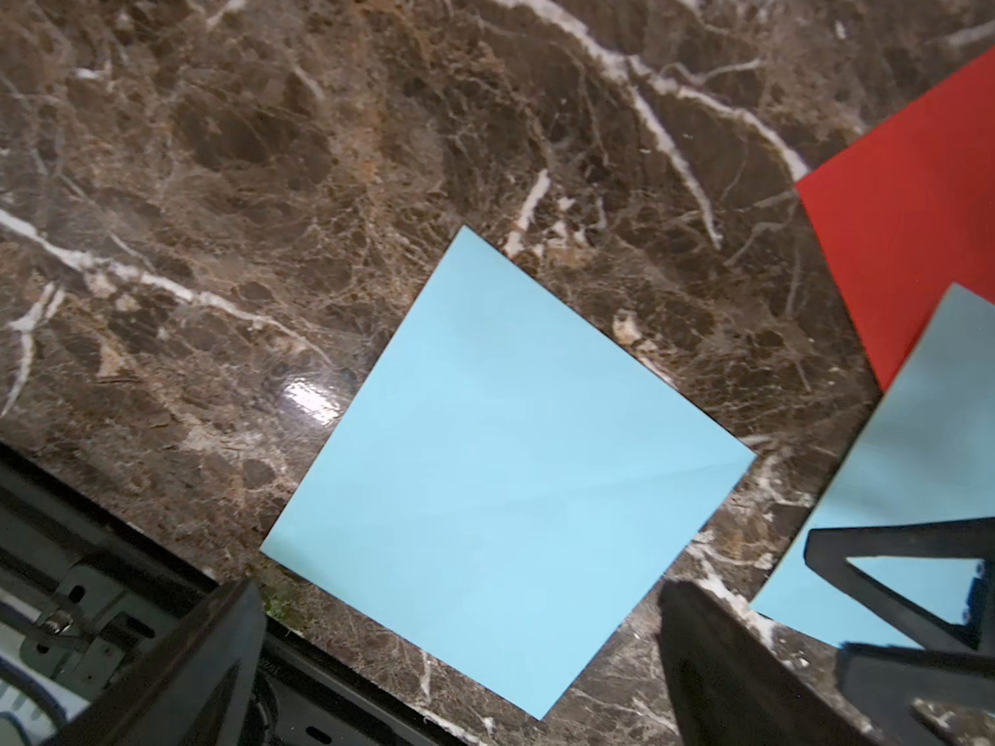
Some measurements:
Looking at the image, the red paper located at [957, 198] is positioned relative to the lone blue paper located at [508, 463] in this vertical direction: up.
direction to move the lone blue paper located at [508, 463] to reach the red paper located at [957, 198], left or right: right
